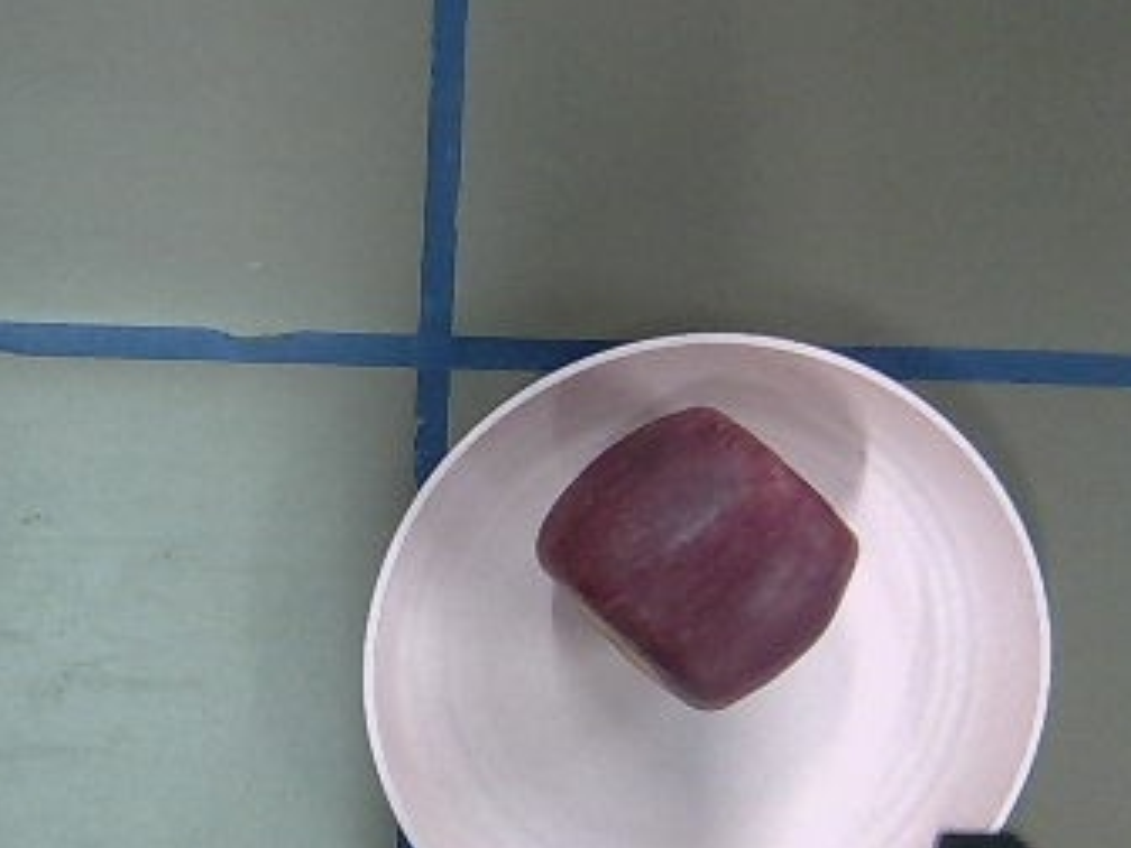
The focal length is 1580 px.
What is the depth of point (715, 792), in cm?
48.7
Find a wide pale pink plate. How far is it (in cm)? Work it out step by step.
Position in the image: (651, 842)
Endpoints: (365, 666), (1048, 666)
Size in pixels = 1048 - 365 = 683 px
True size ≈ 19.8 cm
Distance = focal length * true size / size in pixels = 1580 * 19.8 / 683 = 45.8 cm
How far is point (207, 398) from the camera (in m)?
0.473
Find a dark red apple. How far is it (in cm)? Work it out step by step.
Position in the image: (701, 553)
Endpoints: (604, 454), (803, 654)
Size in pixels = sqrt((803 - 604)^2 + (654 - 454)^2) = 282 px
True size ≈ 7.3 cm
Distance = focal length * true size / size in pixels = 1580 * 7.3 / 282 = 40.9 cm
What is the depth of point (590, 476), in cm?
42.9
